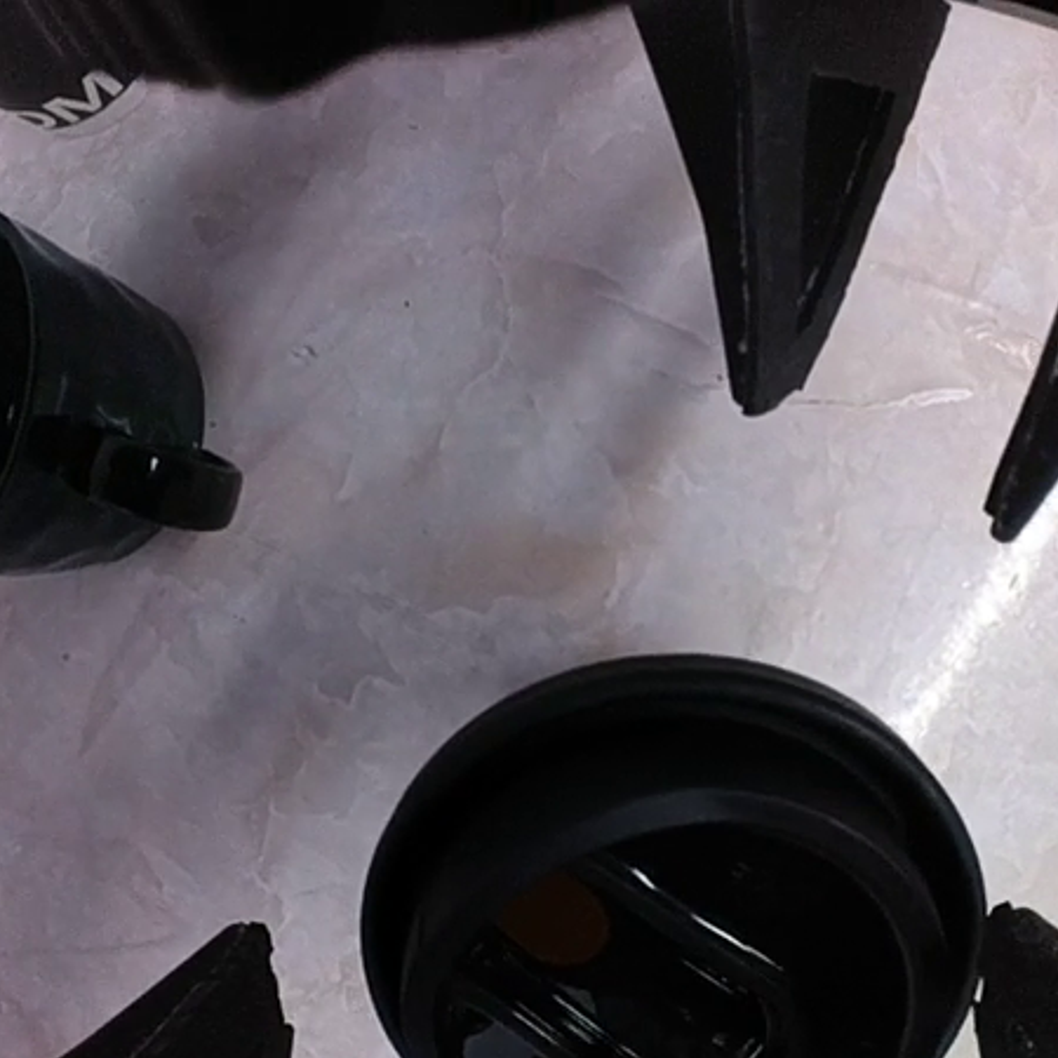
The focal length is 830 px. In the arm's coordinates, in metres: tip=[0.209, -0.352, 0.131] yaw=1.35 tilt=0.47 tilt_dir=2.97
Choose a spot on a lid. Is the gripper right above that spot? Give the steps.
Lid: pixel (675, 904)
Where the gripper would land: (628, 961)
Error right in the image ≈ 0.005 m
Error up in the image ≈ 0.009 m
Image right, in the arm's axes = (cos(yaw), sin(yaw)) = (cos(1.35), sin(1.35)) = (0.219, 0.976)
Image up, in the arm's axes = (-sin(yaw), cos(yaw)) = (-0.976, 0.219)
Move = error right × image right + error up × image up = 0.005 × (0.219, 0.976) + 0.009 × (-0.976, 0.219) = (-0.008, 0.007) m
Goal = tip + move = (0.209, -0.352) + (-0.008, 0.007) = (0.201, -0.345) m
Distance to move = √((-0.008)² + 0.007²) = 0.011 m
Lined up (within 0.02 m)? 0.011 < 0.02, so yes
